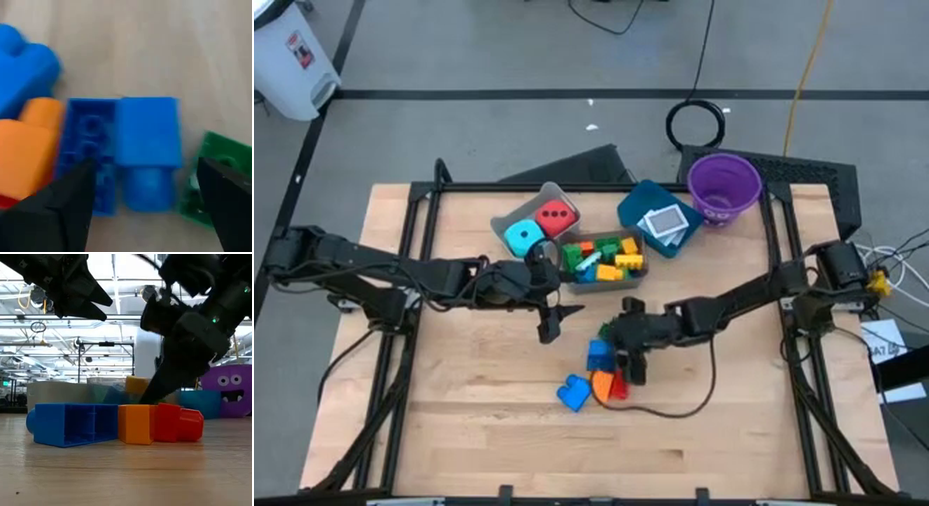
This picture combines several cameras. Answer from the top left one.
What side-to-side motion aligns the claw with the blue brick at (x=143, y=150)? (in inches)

0.1 inches left

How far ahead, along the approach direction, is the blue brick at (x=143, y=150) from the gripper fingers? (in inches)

0.2 inches

